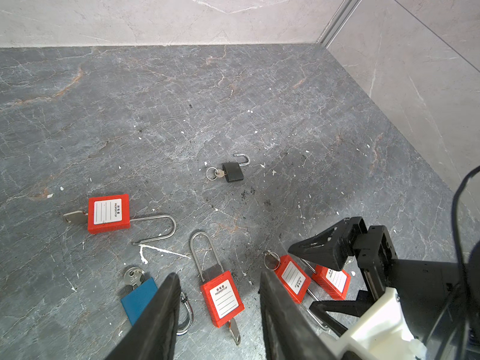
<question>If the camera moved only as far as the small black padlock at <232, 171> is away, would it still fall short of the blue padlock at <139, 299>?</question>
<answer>No.</answer>
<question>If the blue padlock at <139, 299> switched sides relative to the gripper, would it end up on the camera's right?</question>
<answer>Yes.</answer>
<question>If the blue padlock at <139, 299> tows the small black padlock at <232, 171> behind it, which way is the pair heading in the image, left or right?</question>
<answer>Left.</answer>
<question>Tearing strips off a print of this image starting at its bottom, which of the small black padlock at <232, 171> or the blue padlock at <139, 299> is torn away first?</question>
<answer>The blue padlock.</answer>
